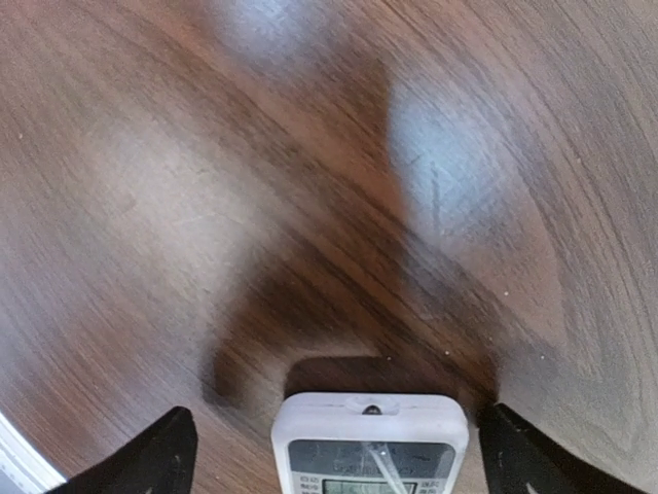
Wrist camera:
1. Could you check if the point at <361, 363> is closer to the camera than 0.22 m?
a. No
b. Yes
b.
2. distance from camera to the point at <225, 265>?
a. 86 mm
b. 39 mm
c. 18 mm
a.
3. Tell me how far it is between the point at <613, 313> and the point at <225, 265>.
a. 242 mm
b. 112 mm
b.
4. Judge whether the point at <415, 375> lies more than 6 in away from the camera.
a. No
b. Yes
a.
